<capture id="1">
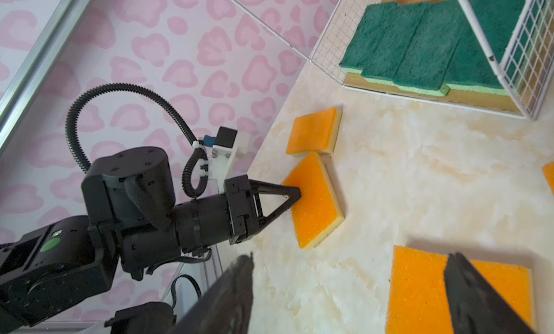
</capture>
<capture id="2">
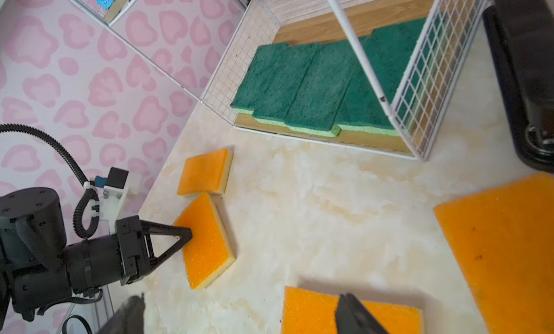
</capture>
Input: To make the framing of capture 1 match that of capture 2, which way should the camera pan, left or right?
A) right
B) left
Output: A) right
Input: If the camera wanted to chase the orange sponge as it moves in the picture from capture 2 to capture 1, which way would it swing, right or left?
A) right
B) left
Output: A) right
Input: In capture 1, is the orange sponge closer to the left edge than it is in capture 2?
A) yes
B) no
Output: B) no
